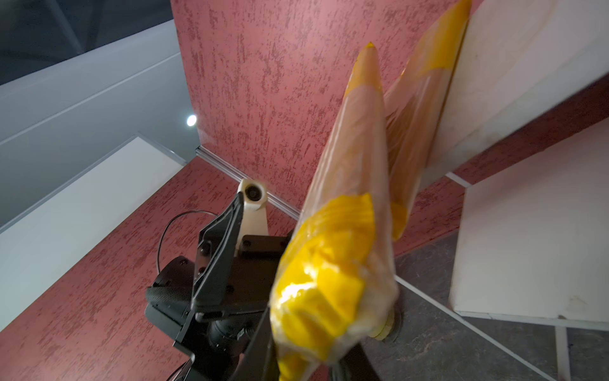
(1) From the camera, how far is the spot at (276, 163) (cm)?
Solution: 79.7 centimeters
(2) Estimate the camera's range to the spot at (280, 121). Give it in cm.
Solution: 64.5 centimeters
(3) Find out if the spot at (505, 129) is farther than 20 centimeters from the camera
Solution: no
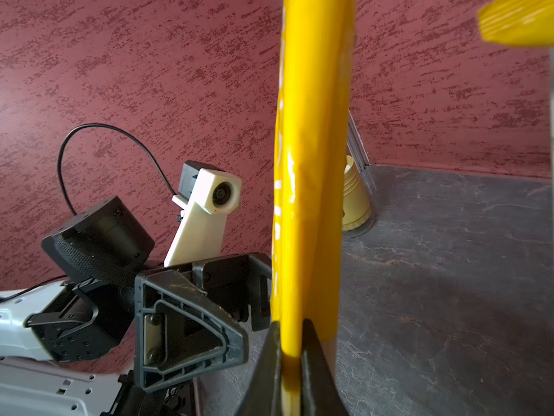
(4) From the camera, how far is the spot at (174, 85) (cm)?
Solution: 57.2 centimeters
(5) Estimate the camera's range to the spot at (284, 308). Give it in cm.
Solution: 7.8 centimeters
(6) Find out if the spot at (268, 111) is farther than 50 centimeters from the camera
Solution: yes
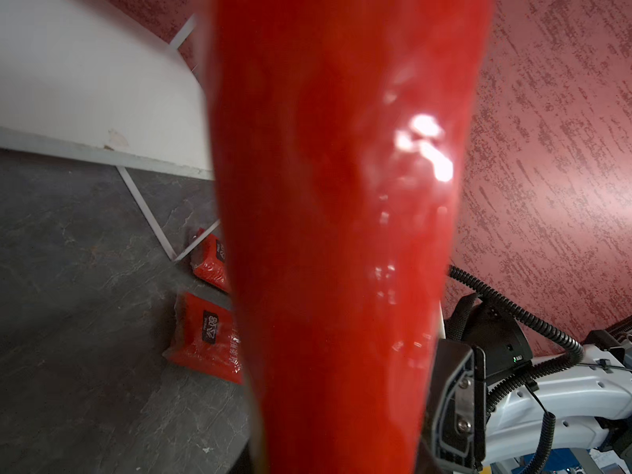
(7) From the camera, how far is the spot at (135, 261) (cm)?
Solution: 33.2 centimeters
(8) Estimate the camera's range to the spot at (158, 247). Give it in cm.
Solution: 37.0 centimeters
(9) Find out if the spot at (174, 233) is farther than 92 centimeters from the camera
Solution: no
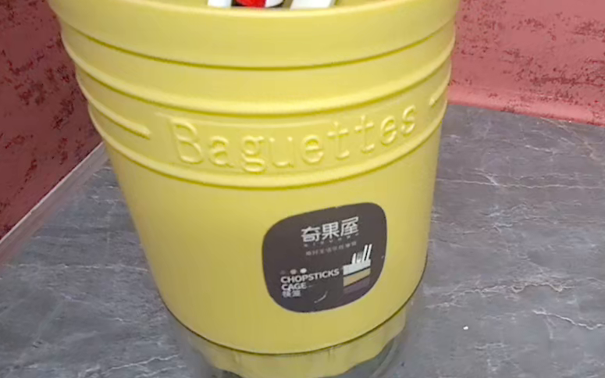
(10) From the camera, how far is the spot at (215, 244) (cm)?
Solution: 16.0 centimeters
(11) Estimate the camera's range to the spot at (14, 78). Give it in cm.
Solution: 40.2 centimeters
(12) Find out if the spot at (192, 260) is farther than 40 centimeters from the camera
Solution: no
